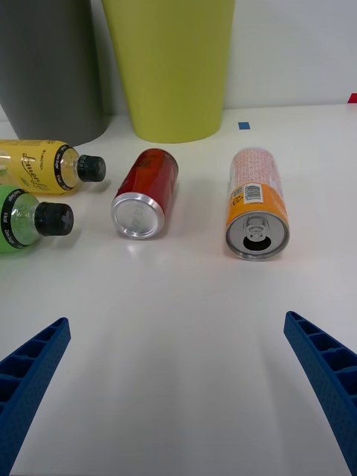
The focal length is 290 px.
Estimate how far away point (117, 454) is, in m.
0.153
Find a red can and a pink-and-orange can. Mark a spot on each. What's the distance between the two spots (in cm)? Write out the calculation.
Red can: at (145, 192), depth ~ 25.9 cm
Pink-and-orange can: at (255, 205), depth ~ 23.0 cm
Difference in the image plane ~ 9.1 cm
Depth difference = 25.9 - 23.0 = 2.9 cm
Straight-line distance = sqrt(difference in the image plane**2 + depth difference**2) = sqrt(9.1**2 + 2.9**2) = 9.6 cm
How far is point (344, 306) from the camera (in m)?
0.216
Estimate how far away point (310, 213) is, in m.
0.306
